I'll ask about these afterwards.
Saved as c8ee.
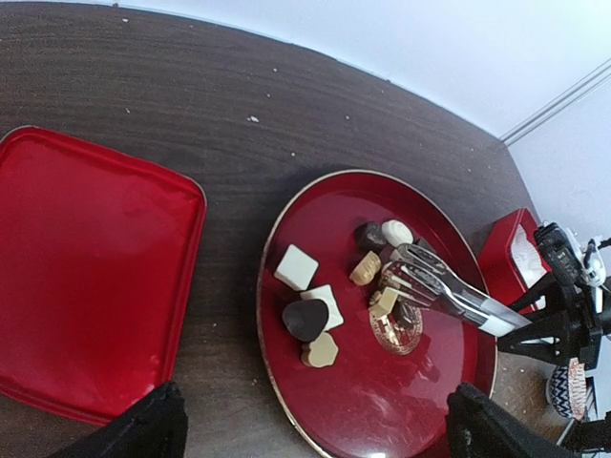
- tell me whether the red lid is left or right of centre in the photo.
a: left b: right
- a
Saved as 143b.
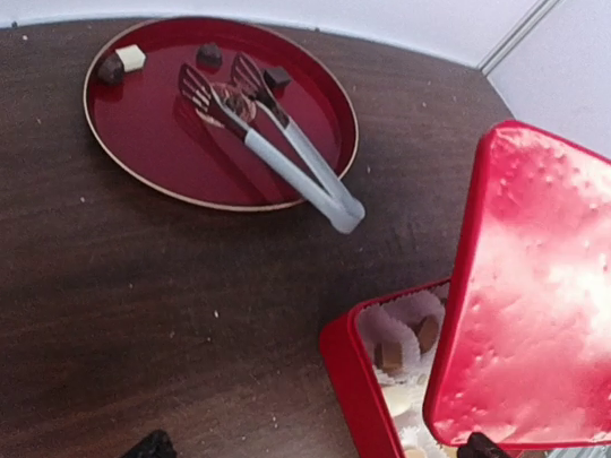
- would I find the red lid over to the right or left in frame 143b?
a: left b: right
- b
